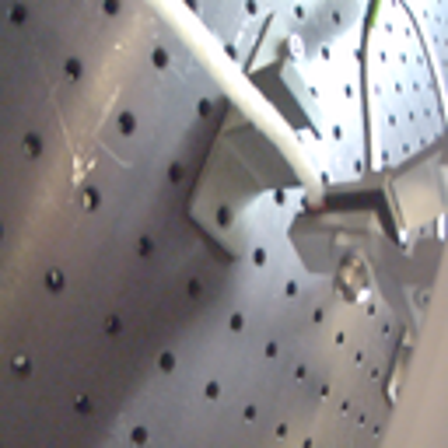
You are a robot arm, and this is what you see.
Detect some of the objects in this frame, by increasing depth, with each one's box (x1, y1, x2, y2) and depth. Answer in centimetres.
grey metal bracket: [189, 18, 322, 256]; 15.3 cm
metal block: [248, 14, 322, 136]; 16.7 cm

